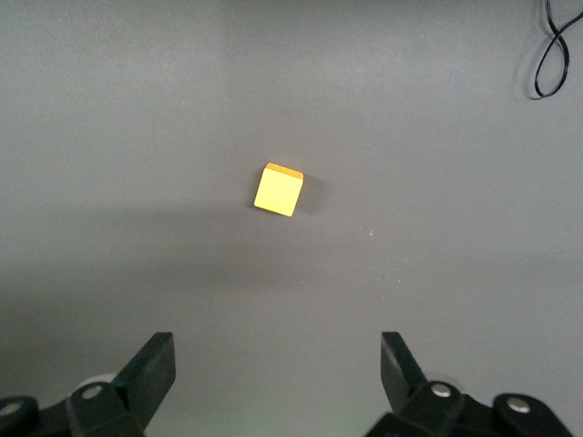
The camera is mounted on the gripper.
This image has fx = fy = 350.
distance to the surface at [503, 328] minus distance to the block @ [278, 188]: 11.3 cm.
the surface at [204, 234] distance from lens: 51.2 cm.
depth order the surface at [267, 134] vs the surface at [536, 393] - farther: The surface at [536, 393].
farther item, the surface at [397, 177] vs the surface at [385, 335]: The surface at [397, 177].
the surface at [528, 46] depth value: 43.5 cm.
Euclidean the surface at [536, 393]–the block @ [278, 188]: 56.2 cm.
the surface at [503, 328] / the surface at [397, 177] distance: 30.5 cm.
